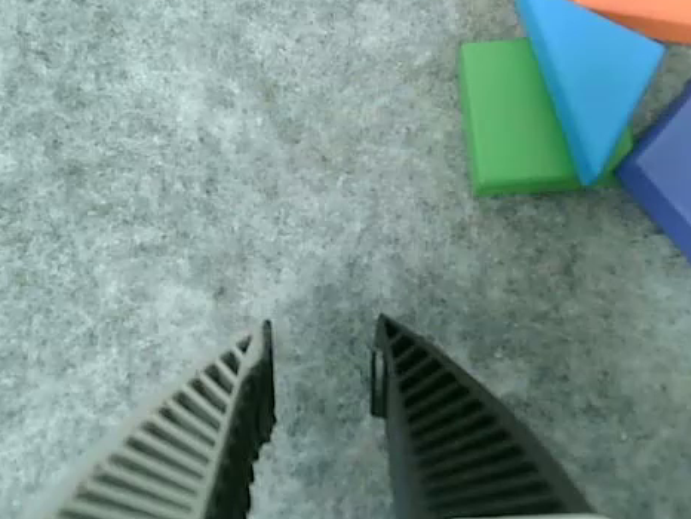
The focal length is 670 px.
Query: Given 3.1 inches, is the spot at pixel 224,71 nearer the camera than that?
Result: No
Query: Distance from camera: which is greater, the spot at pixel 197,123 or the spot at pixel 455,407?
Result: The spot at pixel 197,123 is more distant.
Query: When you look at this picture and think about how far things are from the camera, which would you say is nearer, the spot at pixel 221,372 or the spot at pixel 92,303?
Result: That's the spot at pixel 221,372.
